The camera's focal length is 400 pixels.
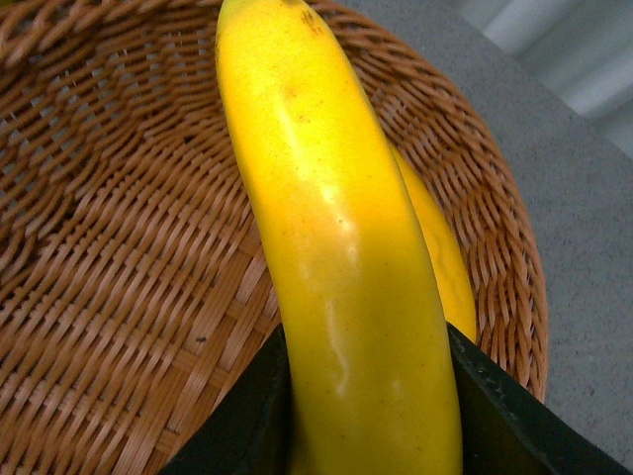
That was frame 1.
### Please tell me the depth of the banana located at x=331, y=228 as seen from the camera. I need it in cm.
In camera coordinates, the banana located at x=331, y=228 has a depth of 7.5 centimeters.

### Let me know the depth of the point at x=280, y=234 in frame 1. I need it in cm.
The point at x=280, y=234 in frame 1 lies at roughly 7.9 centimeters from the camera.

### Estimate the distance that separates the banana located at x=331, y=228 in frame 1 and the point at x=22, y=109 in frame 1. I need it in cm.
The actual distance between the banana located at x=331, y=228 in frame 1 and the point at x=22, y=109 in frame 1 is close to 13.9 centimeters.

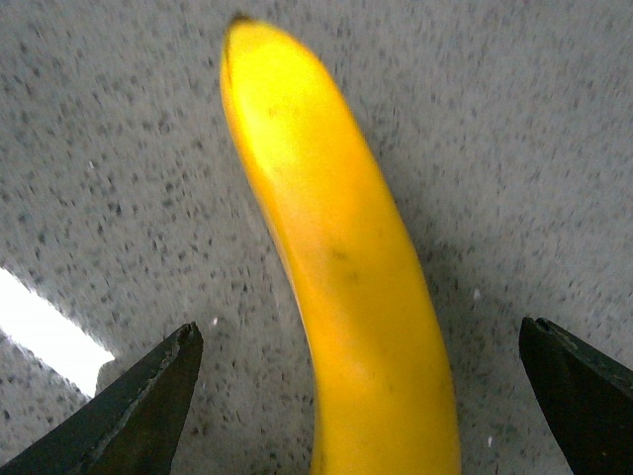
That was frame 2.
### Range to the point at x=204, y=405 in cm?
The camera's distance to the point at x=204, y=405 comes out to 11.2 centimeters.

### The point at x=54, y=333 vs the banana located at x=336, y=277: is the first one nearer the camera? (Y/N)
N

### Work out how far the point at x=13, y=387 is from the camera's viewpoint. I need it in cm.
The distance between the lens and the point at x=13, y=387 is 10.5 centimeters.

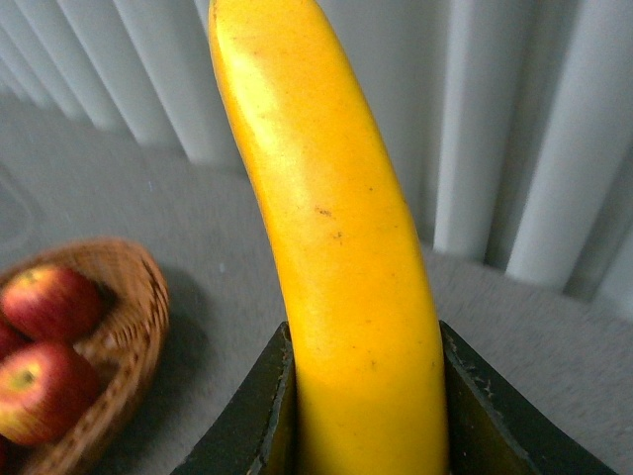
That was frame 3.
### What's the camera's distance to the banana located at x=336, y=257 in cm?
The image puts the banana located at x=336, y=257 at a depth of 7.6 centimeters.

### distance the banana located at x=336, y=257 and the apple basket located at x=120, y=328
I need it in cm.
Straight-line distance, the banana located at x=336, y=257 to the apple basket located at x=120, y=328: 37.4 centimeters.

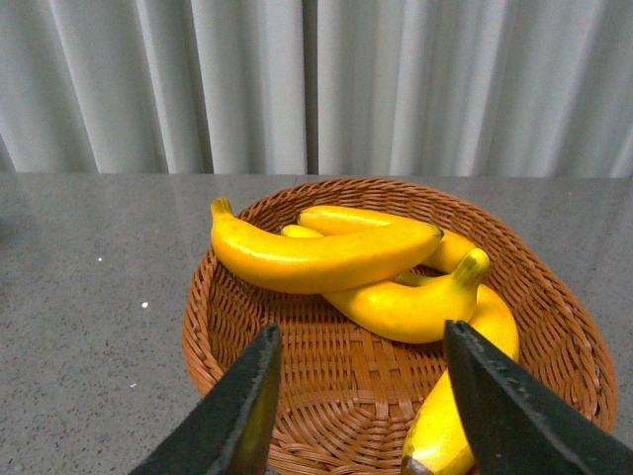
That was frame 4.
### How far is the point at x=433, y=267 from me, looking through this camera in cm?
From the lens, the point at x=433, y=267 is about 36.2 centimeters away.

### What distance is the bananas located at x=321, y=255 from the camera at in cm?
By my estimate, the bananas located at x=321, y=255 is 28.6 centimeters from the camera.

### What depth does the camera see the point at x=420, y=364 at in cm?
From where the picture was taken, the point at x=420, y=364 is about 28.2 centimeters away.

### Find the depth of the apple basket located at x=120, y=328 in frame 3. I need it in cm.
The apple basket located at x=120, y=328 in frame 3 is at a depth of 38.4 centimeters.

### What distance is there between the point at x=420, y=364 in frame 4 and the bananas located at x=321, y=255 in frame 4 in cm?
The 3D distance between the point at x=420, y=364 in frame 4 and the bananas located at x=321, y=255 in frame 4 comes to 10.5 centimeters.

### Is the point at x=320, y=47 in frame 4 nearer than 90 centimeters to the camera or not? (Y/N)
Y

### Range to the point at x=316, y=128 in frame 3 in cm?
The camera sees the point at x=316, y=128 in frame 3 at a depth of 8.2 centimeters.

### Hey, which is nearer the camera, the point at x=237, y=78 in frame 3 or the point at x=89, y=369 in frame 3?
Between the point at x=237, y=78 in frame 3 and the point at x=89, y=369 in frame 3, the one closer to the camera is the point at x=237, y=78 in frame 3.

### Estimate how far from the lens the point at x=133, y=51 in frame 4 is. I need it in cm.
The image puts the point at x=133, y=51 in frame 4 at a depth of 57.9 centimeters.

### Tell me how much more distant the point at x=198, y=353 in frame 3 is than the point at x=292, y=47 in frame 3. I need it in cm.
Compared with the point at x=292, y=47 in frame 3, the point at x=198, y=353 in frame 3 is farther from the lens by 28.2 centimeters.

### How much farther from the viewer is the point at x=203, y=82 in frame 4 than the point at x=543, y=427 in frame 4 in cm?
Taking the point at x=543, y=427 in frame 4 as the reference, the point at x=203, y=82 in frame 4 is farther away by 51.3 centimeters.

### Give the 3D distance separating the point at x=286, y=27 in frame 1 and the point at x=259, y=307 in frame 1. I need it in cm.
Measured point to point, the point at x=286, y=27 in frame 1 and the point at x=259, y=307 in frame 1 are 13.8 centimeters apart.

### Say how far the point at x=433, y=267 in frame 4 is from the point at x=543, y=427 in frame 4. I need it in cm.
As the crow flies, the point at x=433, y=267 in frame 4 to the point at x=543, y=427 in frame 4 is 30.8 centimeters.

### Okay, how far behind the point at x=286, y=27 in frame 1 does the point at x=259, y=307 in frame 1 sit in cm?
Depth-wise, the point at x=259, y=307 in frame 1 exceeds the point at x=286, y=27 in frame 1 by 11.0 centimeters.

